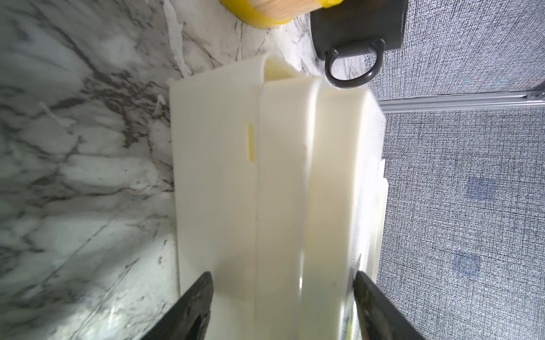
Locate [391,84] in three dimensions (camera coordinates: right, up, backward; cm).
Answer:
(37.7, 27.9, -63.4)

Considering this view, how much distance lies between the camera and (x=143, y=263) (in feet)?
0.31

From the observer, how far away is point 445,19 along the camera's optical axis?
403 mm

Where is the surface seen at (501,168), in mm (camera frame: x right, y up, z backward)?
(682, 16, -579)

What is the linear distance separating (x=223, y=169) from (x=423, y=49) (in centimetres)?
63.7

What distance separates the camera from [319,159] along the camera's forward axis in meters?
0.07

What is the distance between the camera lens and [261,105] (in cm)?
7.1

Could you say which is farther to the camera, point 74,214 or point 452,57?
point 452,57

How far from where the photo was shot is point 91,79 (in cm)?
7.1

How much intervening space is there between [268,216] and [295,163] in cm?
2.3

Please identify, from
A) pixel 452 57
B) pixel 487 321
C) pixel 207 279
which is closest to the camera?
pixel 207 279

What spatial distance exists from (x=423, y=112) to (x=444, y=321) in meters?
0.67

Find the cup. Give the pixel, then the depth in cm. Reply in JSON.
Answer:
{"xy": [353, 27], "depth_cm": 21.0}

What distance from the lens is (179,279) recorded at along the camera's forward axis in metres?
0.11

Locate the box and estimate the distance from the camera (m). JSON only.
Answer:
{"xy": [280, 176], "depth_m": 0.072}

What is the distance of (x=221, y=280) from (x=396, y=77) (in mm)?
729

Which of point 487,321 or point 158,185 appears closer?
point 158,185

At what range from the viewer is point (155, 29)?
0.09m

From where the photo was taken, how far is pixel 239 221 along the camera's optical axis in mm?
82
